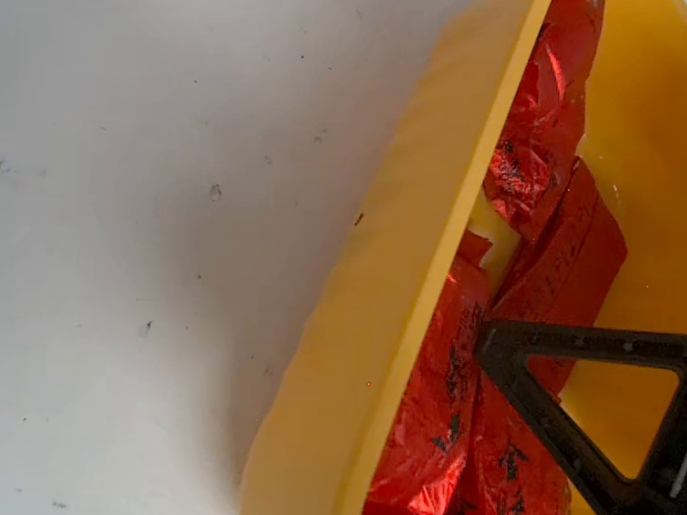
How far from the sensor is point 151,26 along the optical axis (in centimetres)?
21.8

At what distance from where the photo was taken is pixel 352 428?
149 mm

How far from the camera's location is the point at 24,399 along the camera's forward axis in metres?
0.188

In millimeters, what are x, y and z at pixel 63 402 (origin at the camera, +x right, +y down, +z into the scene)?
(-82, 40, 193)

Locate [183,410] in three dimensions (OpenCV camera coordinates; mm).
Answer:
(-51, 45, 208)

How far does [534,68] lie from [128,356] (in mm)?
159

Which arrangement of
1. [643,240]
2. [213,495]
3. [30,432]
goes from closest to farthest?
[30,432] < [213,495] < [643,240]

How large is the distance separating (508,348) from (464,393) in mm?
21

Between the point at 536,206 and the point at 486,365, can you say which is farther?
the point at 536,206

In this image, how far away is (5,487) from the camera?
184 millimetres

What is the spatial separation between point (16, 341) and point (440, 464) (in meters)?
0.130

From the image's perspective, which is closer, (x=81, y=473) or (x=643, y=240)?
(x=81, y=473)

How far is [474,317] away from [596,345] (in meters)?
0.040

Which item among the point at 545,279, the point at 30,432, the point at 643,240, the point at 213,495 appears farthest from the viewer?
the point at 643,240

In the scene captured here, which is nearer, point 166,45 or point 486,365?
point 486,365

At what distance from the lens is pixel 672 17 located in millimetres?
235

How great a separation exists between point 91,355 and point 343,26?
14.8 centimetres

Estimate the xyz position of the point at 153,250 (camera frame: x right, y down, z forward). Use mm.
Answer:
(-61, -2, 210)

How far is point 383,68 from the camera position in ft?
0.853

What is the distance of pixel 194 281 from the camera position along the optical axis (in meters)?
0.214

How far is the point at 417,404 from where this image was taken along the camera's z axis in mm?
192

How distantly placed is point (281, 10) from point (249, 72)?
2.9 centimetres

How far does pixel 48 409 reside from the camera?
0.191 metres
